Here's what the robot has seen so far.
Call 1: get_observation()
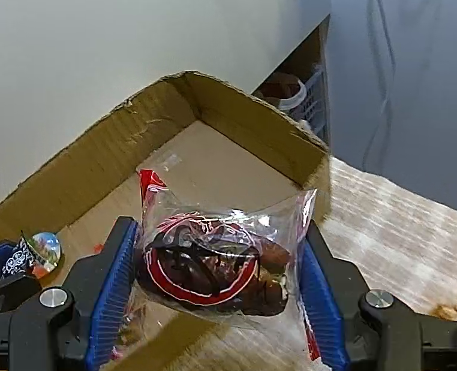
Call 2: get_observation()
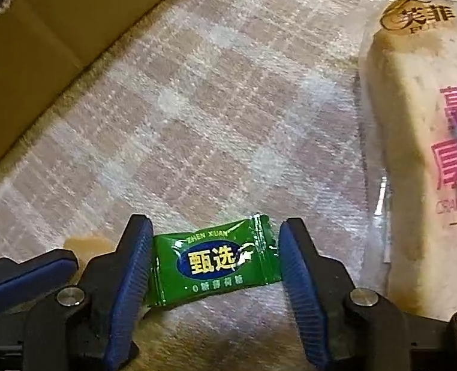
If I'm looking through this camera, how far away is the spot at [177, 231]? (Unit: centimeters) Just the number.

13.5

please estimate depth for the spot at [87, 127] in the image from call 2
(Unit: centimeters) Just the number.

15.1

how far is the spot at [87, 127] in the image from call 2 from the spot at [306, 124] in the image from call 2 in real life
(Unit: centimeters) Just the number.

9.2

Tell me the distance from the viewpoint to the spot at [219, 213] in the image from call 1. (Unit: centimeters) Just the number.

11.5

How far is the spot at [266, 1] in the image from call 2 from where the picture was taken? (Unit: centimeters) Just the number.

15.2

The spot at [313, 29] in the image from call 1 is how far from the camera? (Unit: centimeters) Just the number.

61.2

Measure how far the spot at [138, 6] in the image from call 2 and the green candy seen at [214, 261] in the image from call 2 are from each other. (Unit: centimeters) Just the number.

11.5

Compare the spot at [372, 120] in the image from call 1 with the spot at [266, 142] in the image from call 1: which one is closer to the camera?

spot at [266, 142] in the image from call 1

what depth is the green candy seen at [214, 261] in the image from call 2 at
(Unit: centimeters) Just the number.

12.7

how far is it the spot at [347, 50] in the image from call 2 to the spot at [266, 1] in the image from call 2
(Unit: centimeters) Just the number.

4.4

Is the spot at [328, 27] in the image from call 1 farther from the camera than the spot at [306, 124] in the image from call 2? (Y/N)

Y

